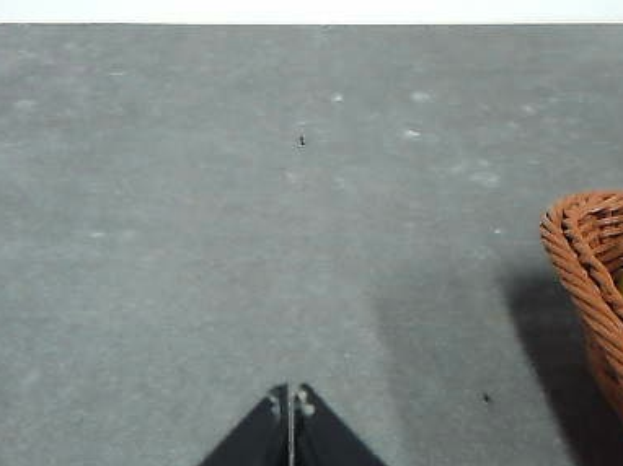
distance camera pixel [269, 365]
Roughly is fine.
The distance from the camera to pixel [269, 365] comes out to 0.32 m.
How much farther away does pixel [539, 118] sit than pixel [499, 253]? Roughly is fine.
The difference in camera distance, pixel [539, 118] minus pixel [499, 253], is 0.16 m.
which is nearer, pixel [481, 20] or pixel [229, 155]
Between pixel [229, 155] and pixel [481, 20], the nearer to the camera turns out to be pixel [229, 155].
